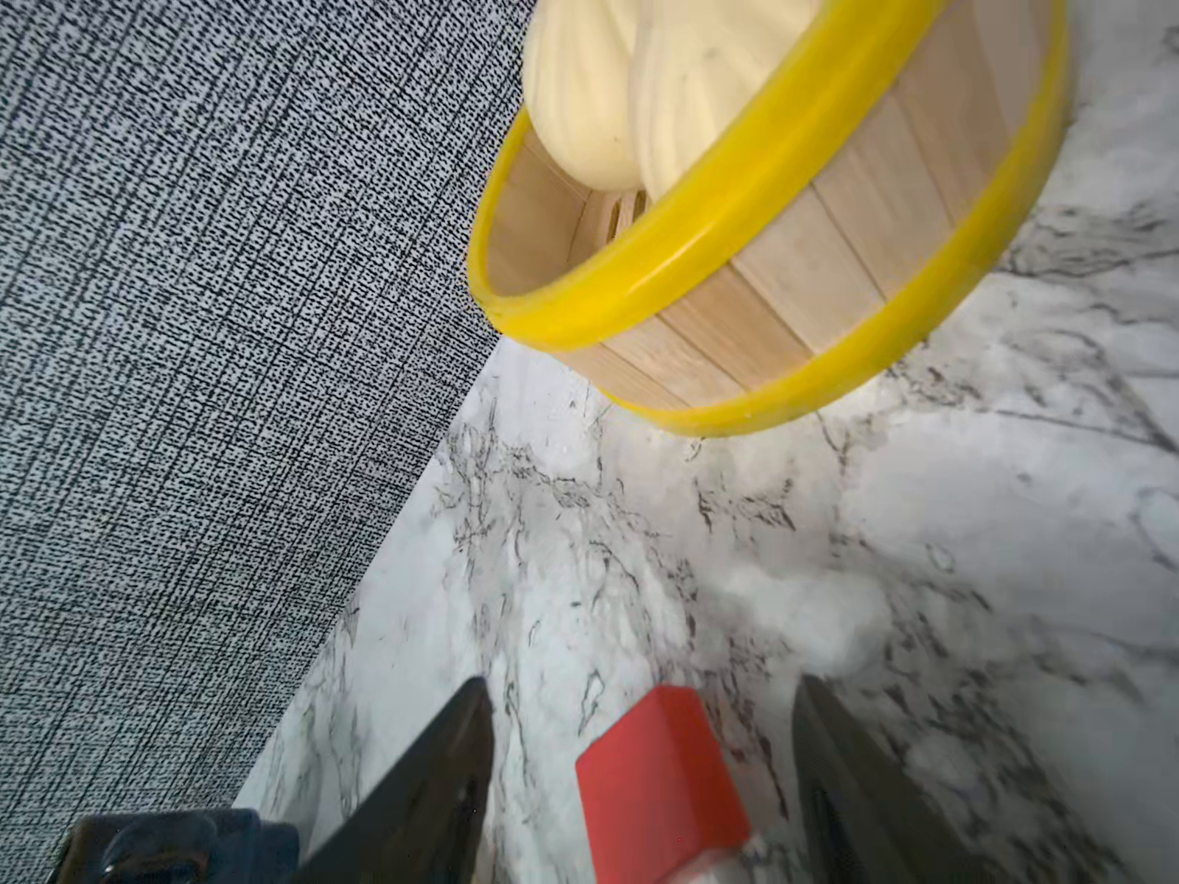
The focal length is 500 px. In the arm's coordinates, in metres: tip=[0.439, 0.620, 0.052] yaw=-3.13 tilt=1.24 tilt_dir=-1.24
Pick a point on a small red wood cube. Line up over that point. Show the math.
Small red wood cube: at (659, 773)
Spot straight below the gripper: (712, 720)
Error right in the image ≈ -0.009 m
Error up in the image ≈ -0.009 m
Image right, in the arm's axes = (cos(yaw), sin(yaw)) = (cos(-3.13), sin(-3.13)) = (-1.000, -0.012)
Image up, in the arm's axes = (-sin(yaw), cos(yaw)) = (0.012, -1.000)
Move = error right × image right + error up × image up = -0.009 × (-1.000, -0.012) + (-0.009) × (0.012, -1.000) = (0.009, 0.009) m
Goal = tip + move = (0.439, 0.620) + (0.009, 0.009) = (0.448, 0.629) m
Distance to move = √(0.009² + 0.009²) = 0.013 m
Lined up before moving (within 0.02 m)? 0.013 < 0.02, so yes
